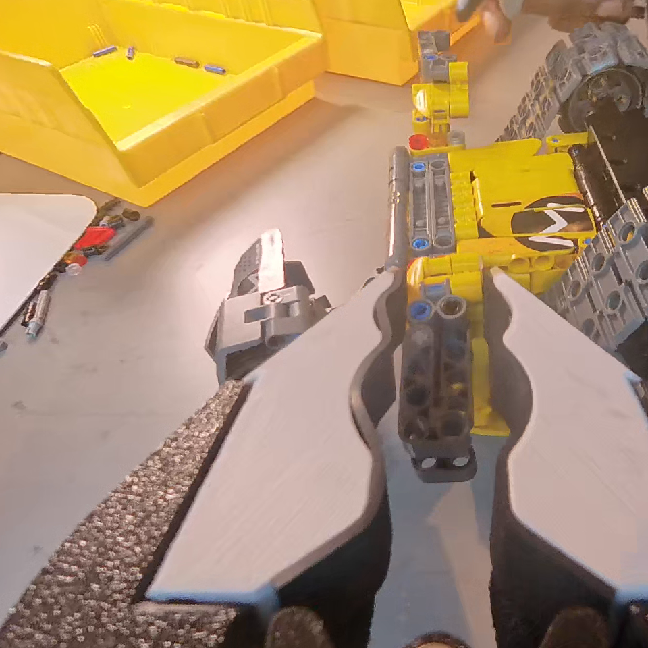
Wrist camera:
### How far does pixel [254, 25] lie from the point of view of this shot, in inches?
19.3

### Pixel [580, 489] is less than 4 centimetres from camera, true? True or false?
False

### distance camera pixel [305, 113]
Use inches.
18.8

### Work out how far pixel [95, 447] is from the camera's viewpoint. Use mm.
281

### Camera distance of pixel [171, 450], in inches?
3.5

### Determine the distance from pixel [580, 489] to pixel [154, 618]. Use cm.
5.5

